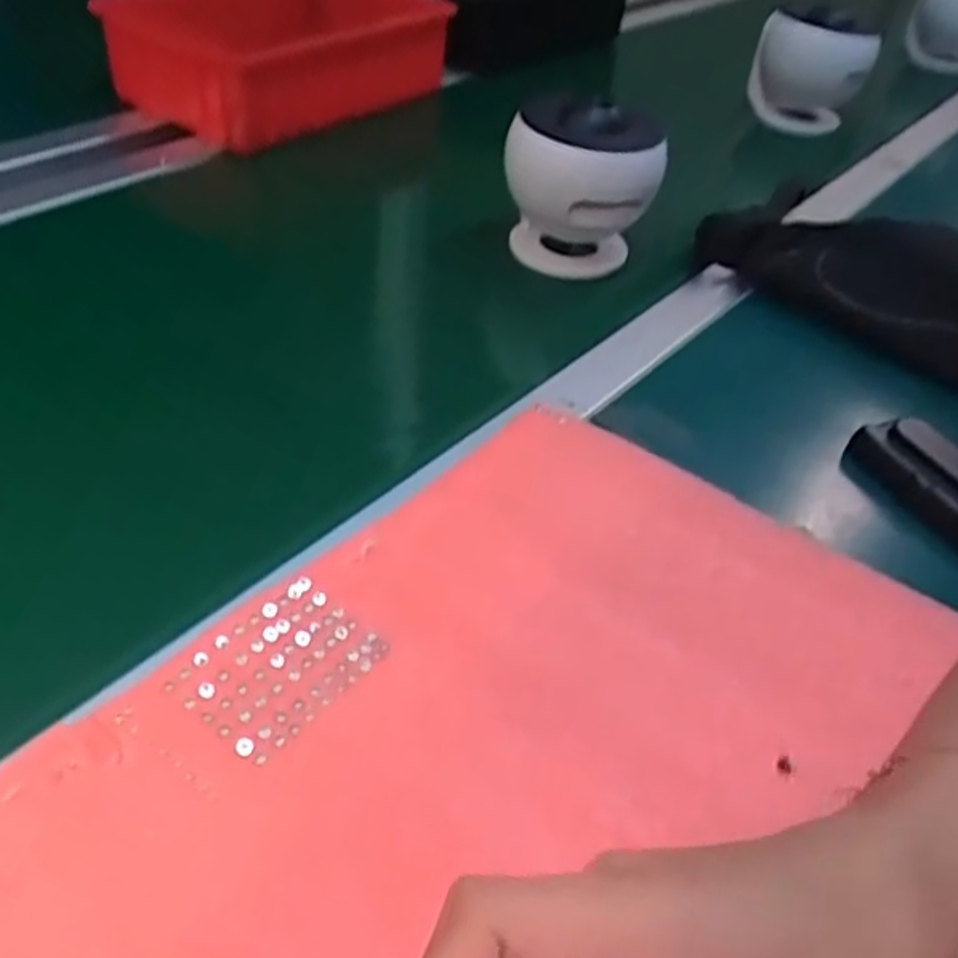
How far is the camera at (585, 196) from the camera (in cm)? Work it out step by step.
Opposite edges: (582, 94), (582, 280)
Physical span ≈ 13.8 cm
Span in pixels = 280 − 94 = 186 px
Focal length ≈ 900 px
Distance = focal length × physical span / span in pixels = 900 × 13.8 / 186 = 66.8 cm
